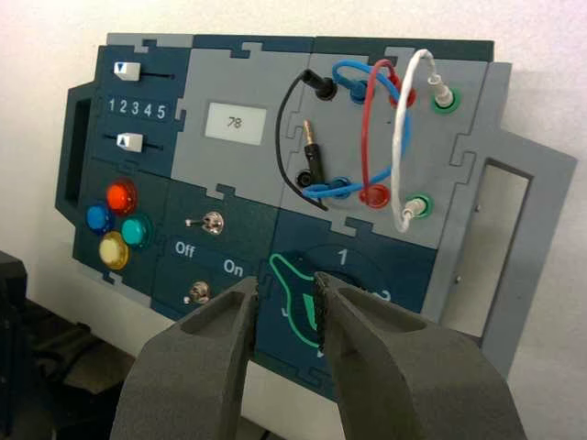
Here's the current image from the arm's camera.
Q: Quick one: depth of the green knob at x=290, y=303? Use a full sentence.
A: The green knob at x=290, y=303 appears at a camera distance of 232 mm.
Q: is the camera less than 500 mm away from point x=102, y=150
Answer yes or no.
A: yes
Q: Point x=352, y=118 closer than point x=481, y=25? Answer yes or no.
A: yes
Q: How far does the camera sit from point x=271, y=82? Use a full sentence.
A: Relative to the camera, point x=271, y=82 sits at a depth of 255 mm.
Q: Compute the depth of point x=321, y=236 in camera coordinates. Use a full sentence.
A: Point x=321, y=236 appears at a camera distance of 244 mm.
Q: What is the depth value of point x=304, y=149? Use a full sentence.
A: In camera coordinates, point x=304, y=149 has a depth of 239 mm.
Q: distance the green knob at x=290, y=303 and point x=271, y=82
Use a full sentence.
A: The segment joining the green knob at x=290, y=303 and point x=271, y=82 has a length of 143 mm.
